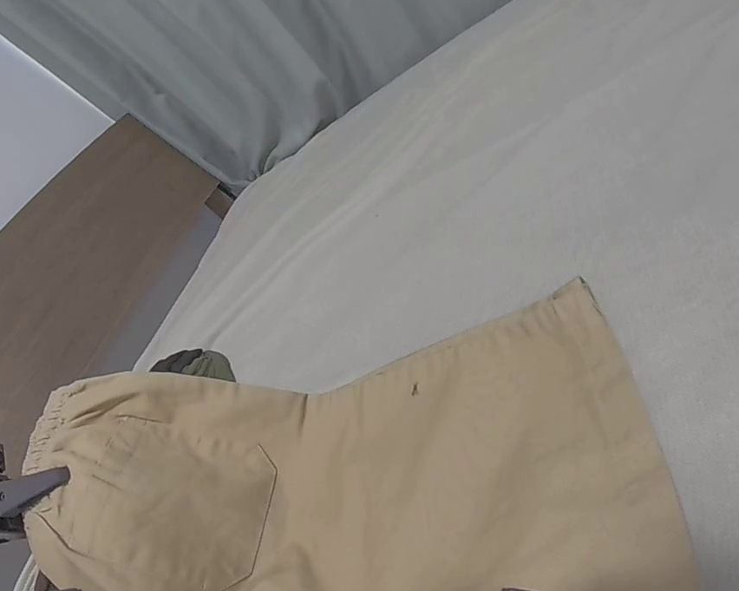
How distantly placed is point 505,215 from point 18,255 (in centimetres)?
109.6

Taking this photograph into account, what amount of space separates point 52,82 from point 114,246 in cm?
67.8

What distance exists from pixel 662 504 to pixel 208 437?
1.021 ft

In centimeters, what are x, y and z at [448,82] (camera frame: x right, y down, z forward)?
(15.0, -38.5, 79.9)

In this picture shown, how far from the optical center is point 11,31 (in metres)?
1.078

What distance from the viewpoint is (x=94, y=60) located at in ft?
3.870

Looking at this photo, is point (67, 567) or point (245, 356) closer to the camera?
point (67, 567)

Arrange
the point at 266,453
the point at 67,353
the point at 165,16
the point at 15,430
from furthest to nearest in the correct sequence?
the point at 165,16 → the point at 67,353 → the point at 15,430 → the point at 266,453

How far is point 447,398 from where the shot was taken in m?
0.295

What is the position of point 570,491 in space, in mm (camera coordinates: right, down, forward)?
(104, 93, 206)

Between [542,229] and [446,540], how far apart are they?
0.245 meters

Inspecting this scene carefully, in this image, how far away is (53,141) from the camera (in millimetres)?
1144

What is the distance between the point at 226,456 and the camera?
1.087 feet

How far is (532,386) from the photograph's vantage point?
0.262 meters

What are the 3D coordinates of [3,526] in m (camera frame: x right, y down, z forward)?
(-0.291, 0.178, 0.254)

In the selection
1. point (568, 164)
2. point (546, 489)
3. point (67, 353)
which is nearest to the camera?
point (546, 489)

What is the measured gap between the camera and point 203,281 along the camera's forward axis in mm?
1022

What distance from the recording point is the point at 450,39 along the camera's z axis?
108.0 cm

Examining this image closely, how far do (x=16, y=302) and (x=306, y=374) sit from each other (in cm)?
87.2

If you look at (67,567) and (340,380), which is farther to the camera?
(340,380)

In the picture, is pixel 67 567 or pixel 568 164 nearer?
pixel 67 567

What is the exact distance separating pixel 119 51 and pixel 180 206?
0.530m

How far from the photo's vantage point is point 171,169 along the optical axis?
135.1 centimetres
